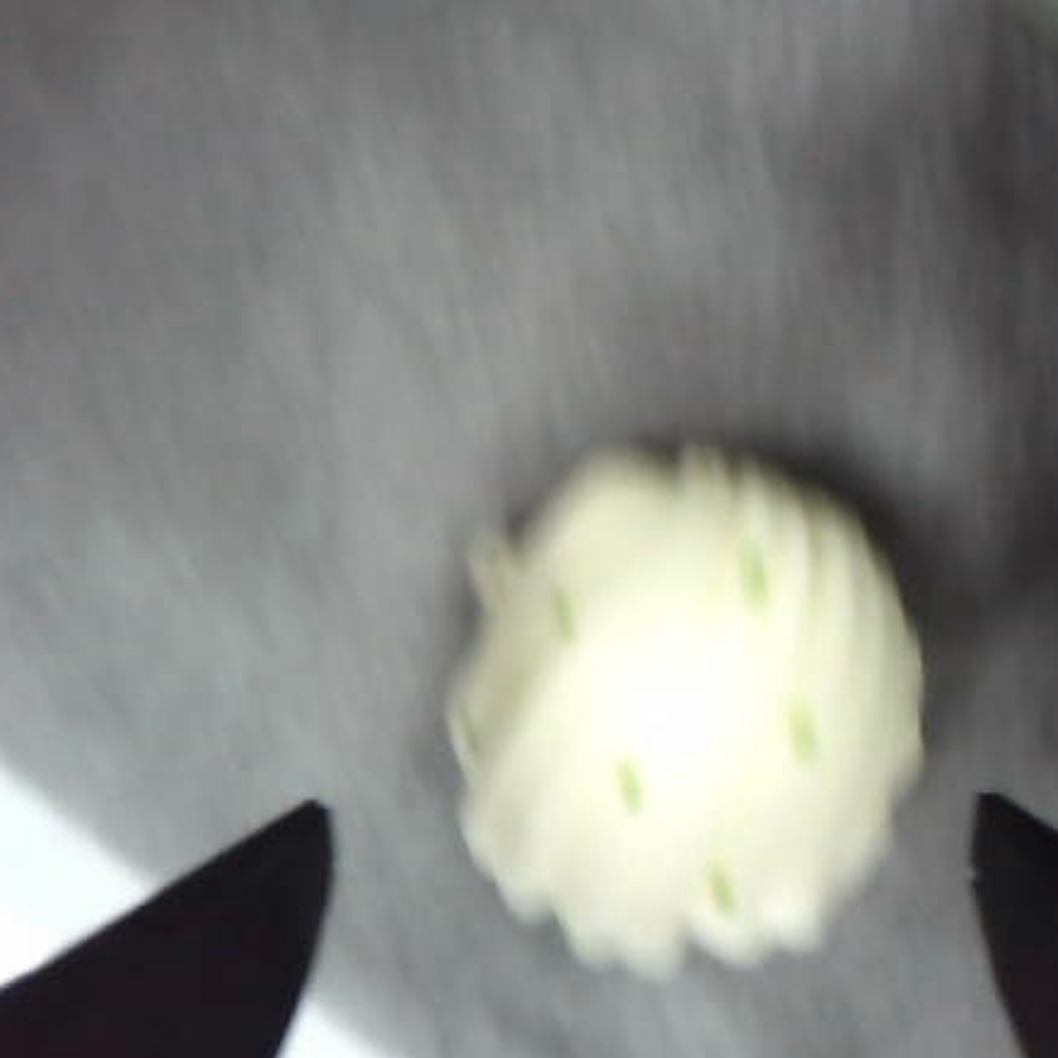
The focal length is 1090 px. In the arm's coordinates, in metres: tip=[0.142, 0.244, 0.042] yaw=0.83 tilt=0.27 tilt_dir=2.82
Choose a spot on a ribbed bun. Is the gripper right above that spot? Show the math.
Ribbed bun: at (689, 704)
Going straight down, the gripper lands at: (656, 835)
Gap right in the picture: about 0.004 m
Gap up in the picture: about 0.017 m
Picture right, in the arm's axes = (cos(yaw), sin(yaw)) = (cos(0.83), sin(0.83)) = (0.675, 0.738)
Picture up, in the arm's axes = (-sin(yaw), cos(yaw)) = (-0.738, 0.675)
Move = gap right * picture right + gap up * picture up = 0.004 * (0.675, 0.738) + 0.017 * (-0.738, 0.675) = (-0.010, 0.014) m
Goal = tip + move = (0.142, 0.244) + (-0.010, 0.014) = (0.132, 0.258) m
Distance to move = sqrt((-0.010)^2 + 0.014^2) = 0.017 m
Lined up (within 0.02 m)? 0.017 < 0.02, so yes
